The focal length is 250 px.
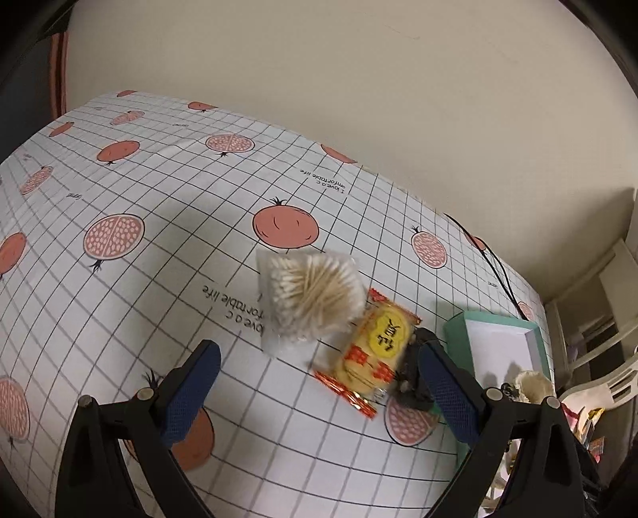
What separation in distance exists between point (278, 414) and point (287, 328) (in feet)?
0.207

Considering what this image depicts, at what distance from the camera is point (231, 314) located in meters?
0.181

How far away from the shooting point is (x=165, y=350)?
0.482ft

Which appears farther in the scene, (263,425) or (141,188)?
(141,188)

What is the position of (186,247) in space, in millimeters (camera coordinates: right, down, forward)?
(-119, -24, 199)

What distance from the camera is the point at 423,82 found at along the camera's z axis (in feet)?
0.910

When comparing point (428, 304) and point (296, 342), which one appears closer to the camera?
point (296, 342)

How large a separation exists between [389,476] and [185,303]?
0.713 ft

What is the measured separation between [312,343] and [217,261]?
10.7cm

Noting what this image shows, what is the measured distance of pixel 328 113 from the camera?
374mm

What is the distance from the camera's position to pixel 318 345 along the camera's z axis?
19.1 centimetres

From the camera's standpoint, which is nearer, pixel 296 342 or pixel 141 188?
pixel 296 342

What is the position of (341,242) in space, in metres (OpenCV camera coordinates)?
(0.025, -0.035, 0.265)

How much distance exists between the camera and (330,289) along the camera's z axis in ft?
0.623

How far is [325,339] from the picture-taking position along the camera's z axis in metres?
0.196

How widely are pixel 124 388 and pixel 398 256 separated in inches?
11.97

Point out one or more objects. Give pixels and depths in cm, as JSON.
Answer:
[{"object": "yellow snack packet", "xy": [371, 351], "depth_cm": 17.4}, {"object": "black toy car", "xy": [415, 383], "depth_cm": 17.0}]

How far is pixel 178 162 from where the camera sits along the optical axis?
255 mm
